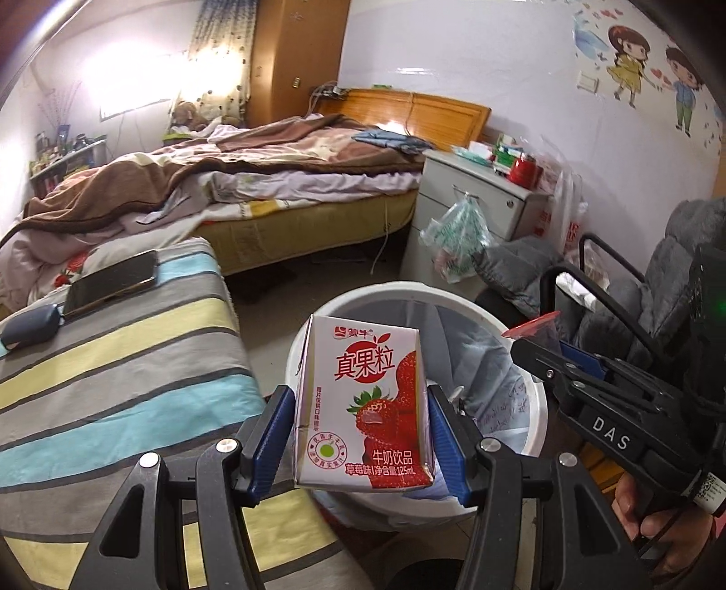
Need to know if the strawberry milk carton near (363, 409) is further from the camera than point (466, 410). no
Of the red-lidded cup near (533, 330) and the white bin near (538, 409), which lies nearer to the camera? the red-lidded cup
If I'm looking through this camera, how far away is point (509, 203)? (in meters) around 0.667m
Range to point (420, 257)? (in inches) around 40.2in
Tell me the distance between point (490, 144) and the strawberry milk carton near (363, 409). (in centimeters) around 132.7cm
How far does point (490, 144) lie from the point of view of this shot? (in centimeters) around 97.0cm
